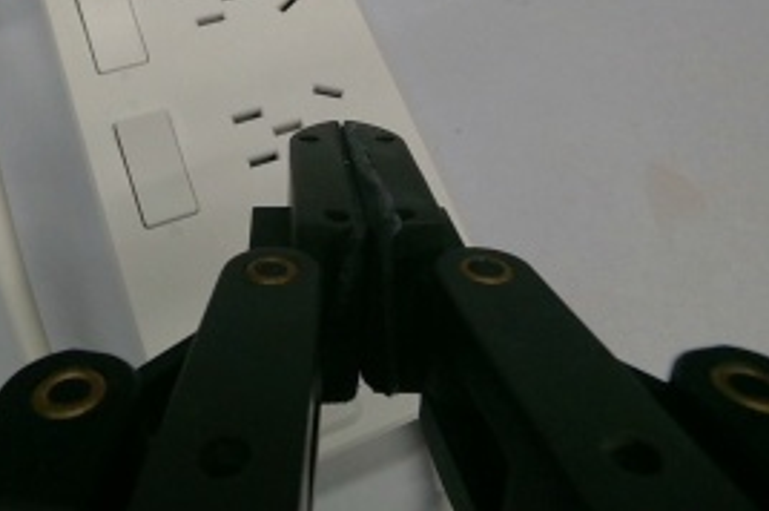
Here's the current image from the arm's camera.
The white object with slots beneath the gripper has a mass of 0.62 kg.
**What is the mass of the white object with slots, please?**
0.62 kg

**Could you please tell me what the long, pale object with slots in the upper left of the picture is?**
It is a white power strip with sockets and switches.

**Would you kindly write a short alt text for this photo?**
A black robotic gripper with closed jaws is held above a white power strip on a pale surface.

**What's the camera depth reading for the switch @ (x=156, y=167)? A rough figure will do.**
154 mm

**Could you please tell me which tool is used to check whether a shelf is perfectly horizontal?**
A spirit level

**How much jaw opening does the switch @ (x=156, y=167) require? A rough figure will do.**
13 mm

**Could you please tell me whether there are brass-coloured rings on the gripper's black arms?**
Yes, there are brass-coloured rings on the gripper's arms.

